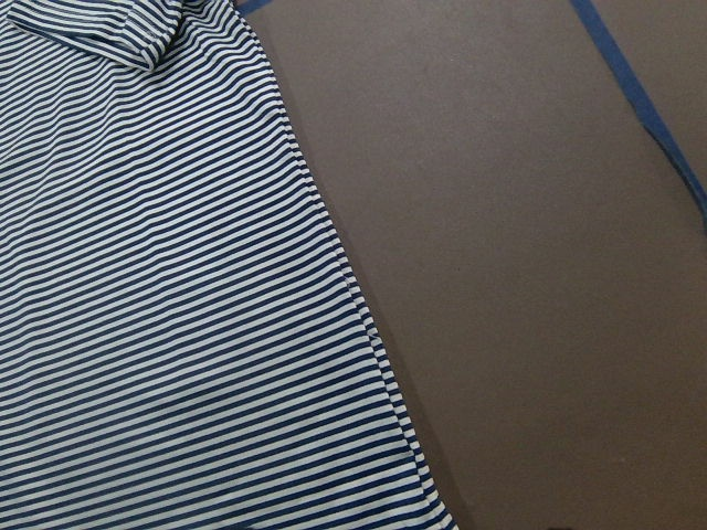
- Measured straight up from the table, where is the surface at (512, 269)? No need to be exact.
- 0 millimetres
